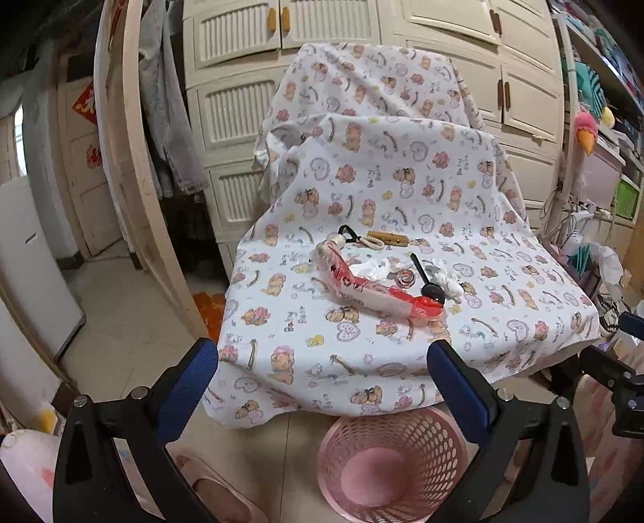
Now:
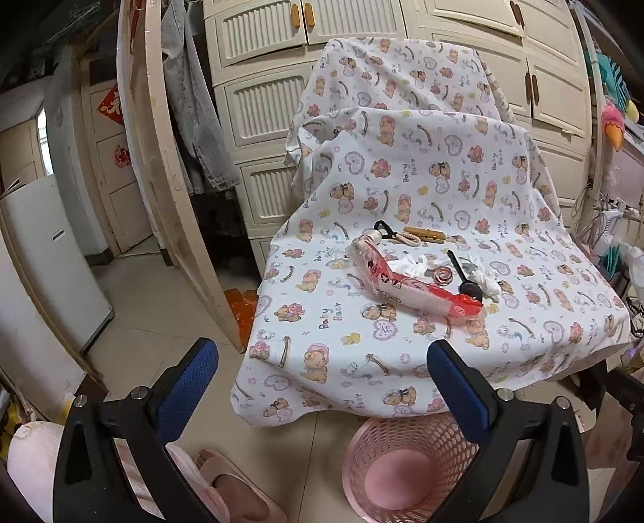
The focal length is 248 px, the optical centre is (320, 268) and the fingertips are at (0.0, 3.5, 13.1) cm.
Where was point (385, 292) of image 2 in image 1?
[347, 295]
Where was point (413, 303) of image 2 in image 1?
[375, 306]
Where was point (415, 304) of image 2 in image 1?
[377, 306]
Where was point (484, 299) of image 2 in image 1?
[446, 301]
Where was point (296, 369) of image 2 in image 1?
[264, 371]
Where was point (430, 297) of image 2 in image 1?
[391, 300]
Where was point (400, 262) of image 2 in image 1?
[363, 265]
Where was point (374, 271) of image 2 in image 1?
[336, 275]
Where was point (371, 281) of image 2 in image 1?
[334, 285]
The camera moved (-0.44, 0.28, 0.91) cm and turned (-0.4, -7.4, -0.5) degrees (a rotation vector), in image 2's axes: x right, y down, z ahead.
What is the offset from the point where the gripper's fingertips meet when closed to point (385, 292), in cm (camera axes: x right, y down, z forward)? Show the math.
In image 1: (347, 295)
Lens distortion: small
Without the rotation = (347, 295) rotated by (0.4, 7.4, 0.5) degrees = (380, 294)
Shift in x = 380 - 385 = -5 px, too small to triangulate
Depth ≈ 25.2 cm
Right of the camera ≈ 6.8 cm
Down from the camera ≈ 2.5 cm
From the fingertips = (right, down, depth) - fingertips = (6.8, 2.5, 25.2) - (0.0, 3.5, 13.1) = (6.8, -1.0, 12.1) cm
Would the fingertips close on that exact spot? no
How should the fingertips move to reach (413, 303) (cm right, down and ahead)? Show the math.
In image 1: (375, 306)
Lens distortion: small
Without the rotation = (375, 306) rotated by (0.4, 7.4, 0.5) degrees = (409, 306)
Shift in x = 409 - 413 = -4 px, too small to triangulate
Depth ≈ 23.5 cm
Right of the camera ≈ 9.4 cm
Down from the camera ≈ 3.5 cm
From the fingertips = (right, down, depth) - fingertips = (9.4, 3.5, 23.5) - (0.0, 3.5, 13.1) = (9.4, 0.0, 10.4) cm
Would the fingertips close on that exact spot? no
